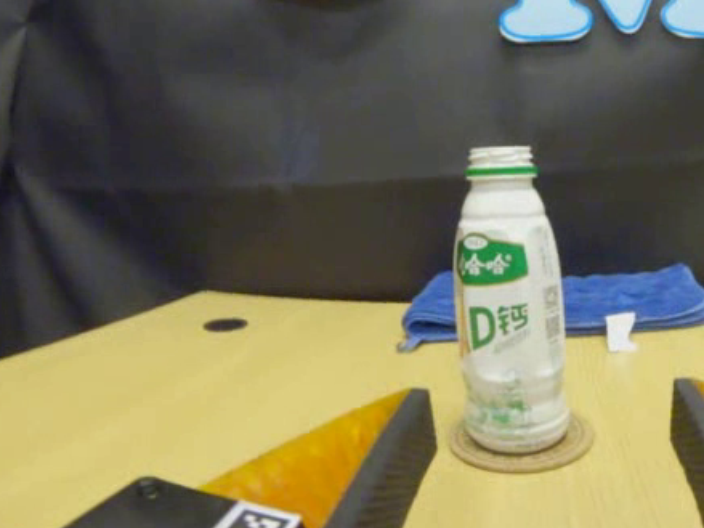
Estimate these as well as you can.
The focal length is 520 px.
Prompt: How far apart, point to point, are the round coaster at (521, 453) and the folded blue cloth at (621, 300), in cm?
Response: 31.3 cm

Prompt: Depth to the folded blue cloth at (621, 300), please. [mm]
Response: 509 mm

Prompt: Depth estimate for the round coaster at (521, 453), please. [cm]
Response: 28.1 cm

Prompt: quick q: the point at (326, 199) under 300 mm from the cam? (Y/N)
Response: N

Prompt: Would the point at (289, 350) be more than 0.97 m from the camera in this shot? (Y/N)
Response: N

